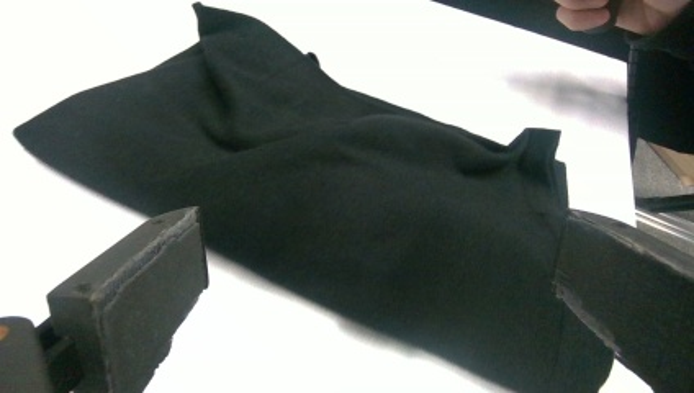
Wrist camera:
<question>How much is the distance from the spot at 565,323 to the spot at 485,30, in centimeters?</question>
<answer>33.7 centimeters</answer>
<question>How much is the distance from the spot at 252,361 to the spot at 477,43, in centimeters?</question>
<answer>36.7 centimeters</answer>
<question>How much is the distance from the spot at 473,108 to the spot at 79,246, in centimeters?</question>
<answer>29.1 centimeters</answer>
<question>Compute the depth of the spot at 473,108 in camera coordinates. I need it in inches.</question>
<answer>11.8 inches</answer>
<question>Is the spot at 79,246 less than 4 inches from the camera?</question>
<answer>no</answer>
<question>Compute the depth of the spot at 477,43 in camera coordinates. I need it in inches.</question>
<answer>14.7 inches</answer>
